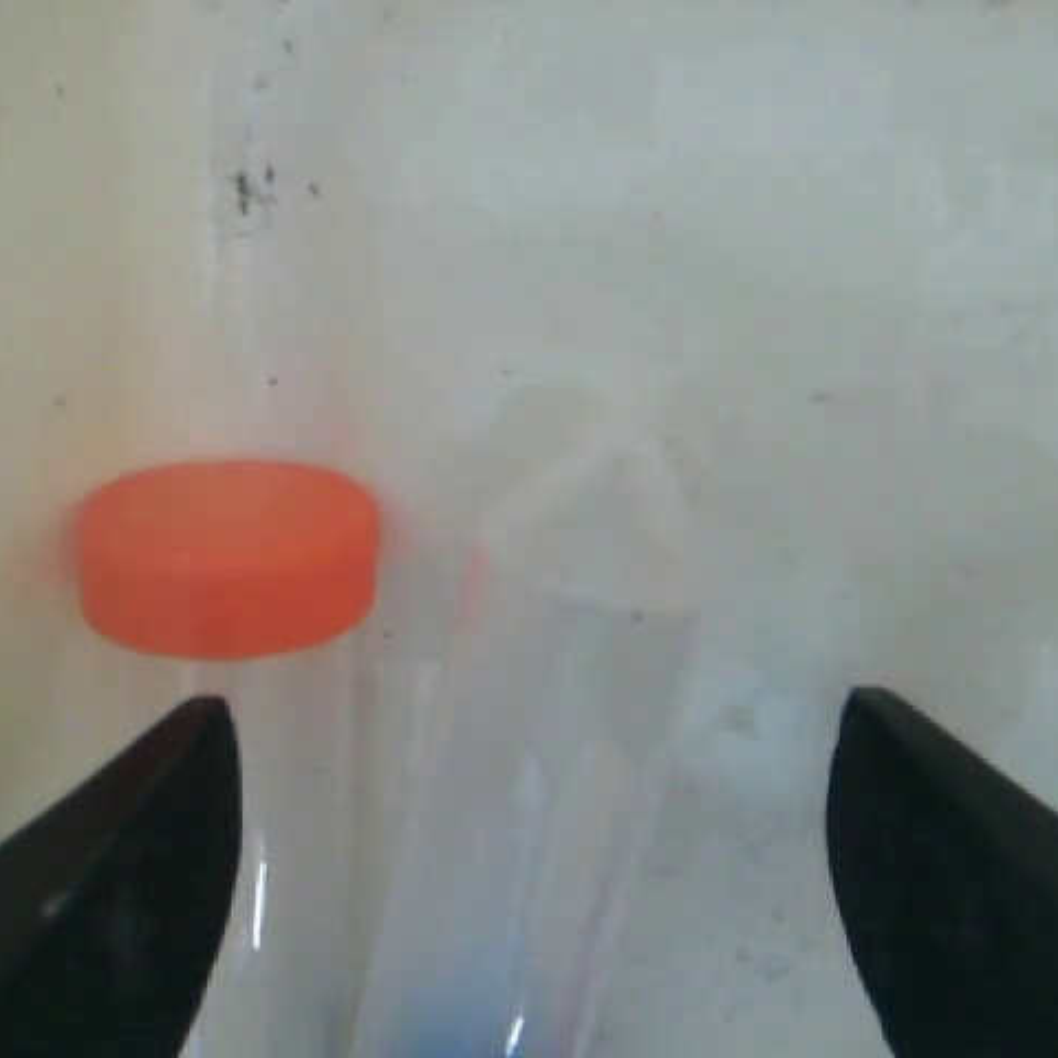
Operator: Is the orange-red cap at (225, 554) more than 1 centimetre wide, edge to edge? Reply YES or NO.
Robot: YES
